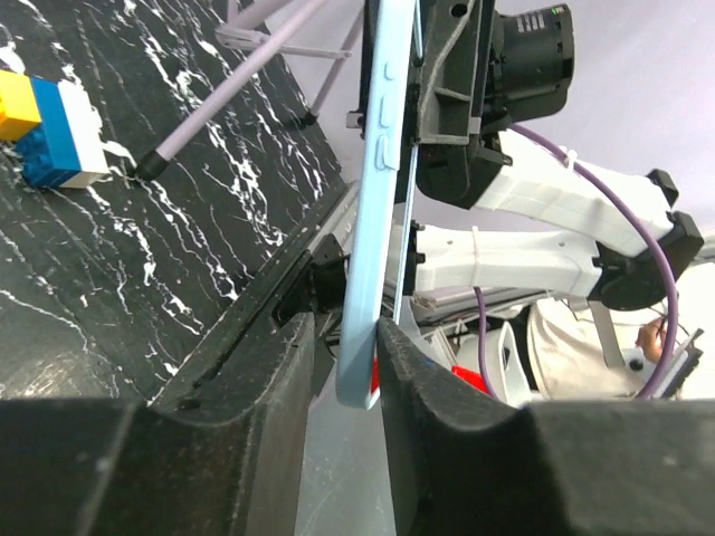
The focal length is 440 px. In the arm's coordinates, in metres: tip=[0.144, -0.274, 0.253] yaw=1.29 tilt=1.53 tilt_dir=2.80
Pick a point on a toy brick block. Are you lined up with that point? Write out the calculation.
Toy brick block: at (18, 106)
Going straight down, the gripper lands at: (343, 324)
Gap right in the picture ≈ -0.085 m
Gap up in the picture ≈ 0.171 m
Picture right, in the arm's axes = (cos(yaw), sin(yaw)) = (cos(1.29), sin(1.29)) = (0.277, 0.961)
Picture up, in the arm's axes = (-sin(yaw), cos(yaw)) = (-0.961, 0.277)
Move = gap right × picture right + gap up × picture up = -0.085 × (0.277, 0.961) + 0.171 × (-0.961, 0.277) = (-0.188, -0.034) m
Goal = tip + move = (0.144, -0.274) + (-0.188, -0.034) = (-0.044, -0.308) m
Distance to move = √((-0.188)² + (-0.034)²) = 0.191 m
Lined up (within 0.02 m)? 0.191 ≥ 0.02, so no
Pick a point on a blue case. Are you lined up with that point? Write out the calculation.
Blue case: at (396, 16)
Going straight down, the gripper lands at: (343, 324)
Gap right in the picture ≈ -0.046 m (measured parallel to the ground, though from here the point appears right of the landing spot)
Gap up in the picture ≈ 0.080 m
Picture right, in the arm's axes = (cos(yaw), sin(yaw)) = (cos(1.29), sin(1.29)) = (0.277, 0.961)
Picture up, in the arm's axes = (-sin(yaw), cos(yaw)) = (-0.961, 0.277)
Move = gap right × picture right + gap up × picture up = -0.046 × (0.277, 0.961) + 0.080 × (-0.961, 0.277) = (-0.090, -0.022) m
Goal = tip + move = (0.144, -0.274) + (-0.090, -0.022) = (0.054, -0.296) m
Distance to move = √((-0.090)² + (-0.022)²) = 0.093 m
Lined up (within 0.02 m)? 0.093 ≥ 0.02, so no
